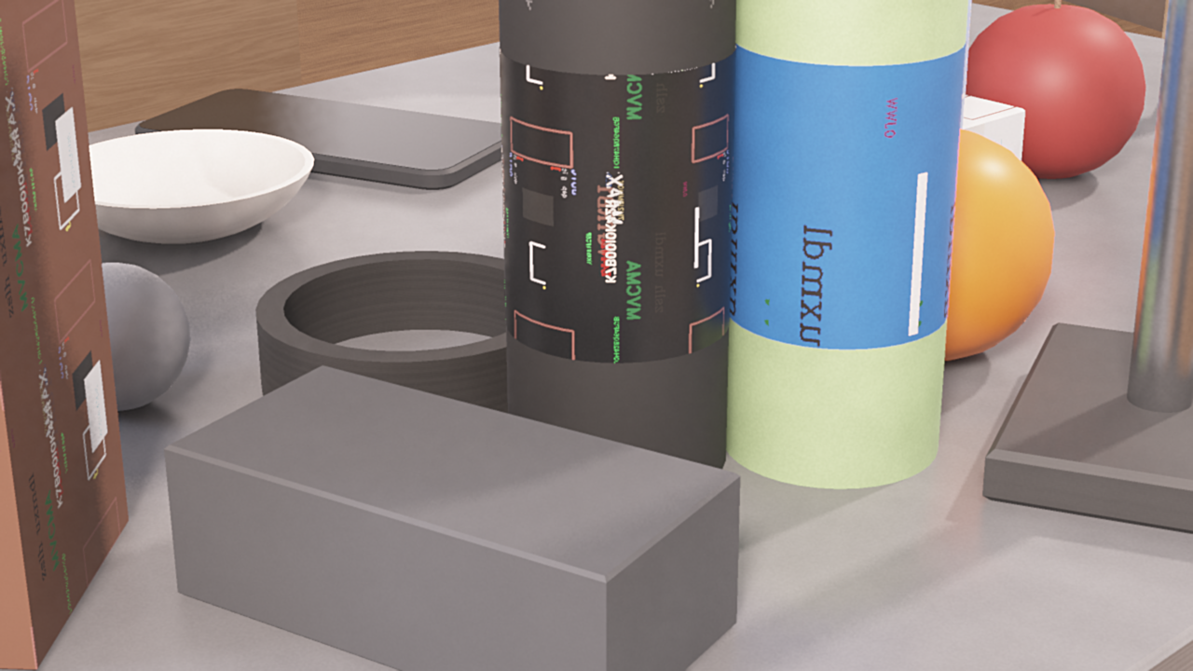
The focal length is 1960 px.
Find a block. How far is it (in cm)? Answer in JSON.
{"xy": [452, 533], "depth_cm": 41.4}
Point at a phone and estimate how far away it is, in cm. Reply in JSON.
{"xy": [349, 136], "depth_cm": 80.3}
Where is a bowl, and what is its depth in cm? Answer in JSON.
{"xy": [193, 180], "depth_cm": 75.3}
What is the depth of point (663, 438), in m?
0.508
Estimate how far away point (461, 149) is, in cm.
78.5
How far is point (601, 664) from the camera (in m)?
0.403
